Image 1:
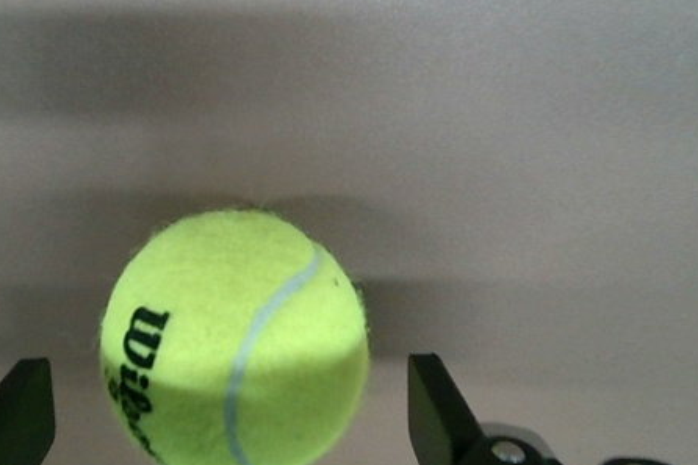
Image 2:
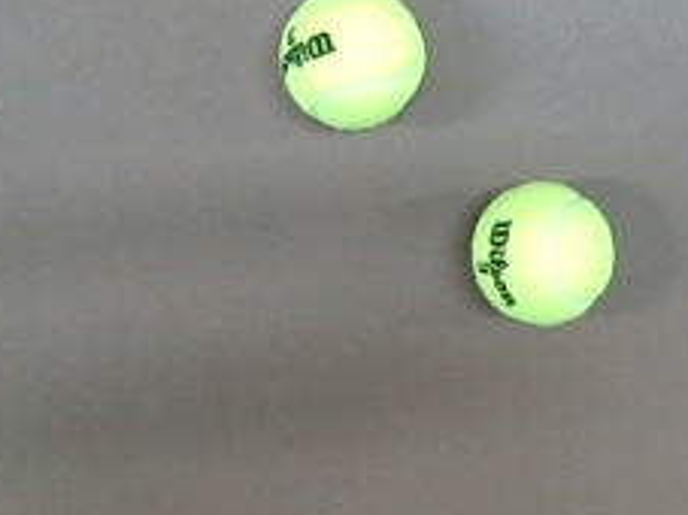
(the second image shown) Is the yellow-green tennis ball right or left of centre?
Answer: right
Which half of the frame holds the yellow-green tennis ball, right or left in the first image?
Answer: left
